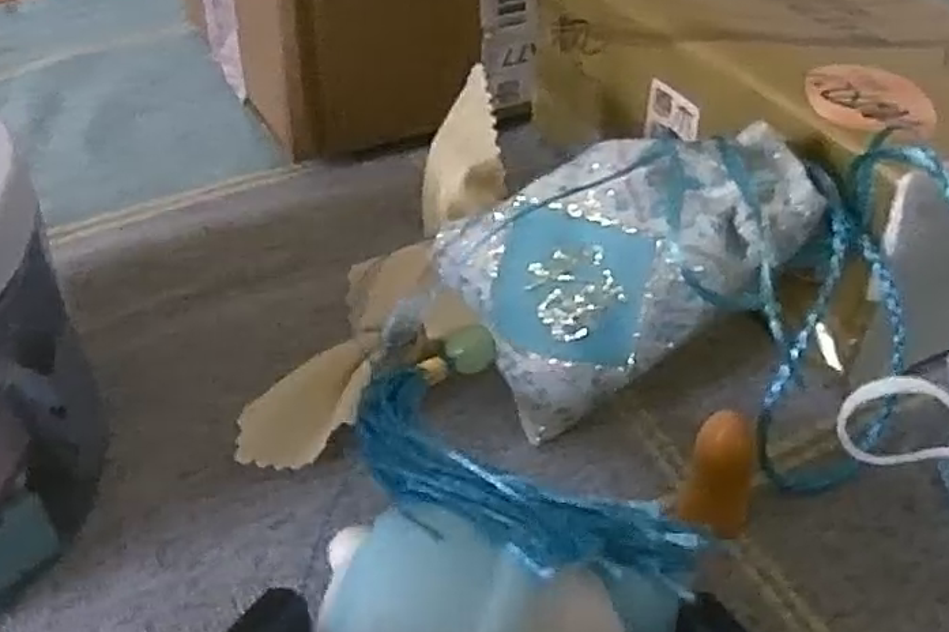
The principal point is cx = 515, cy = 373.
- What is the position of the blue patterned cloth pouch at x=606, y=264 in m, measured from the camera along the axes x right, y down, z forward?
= (0.021, -0.020, 0.187)
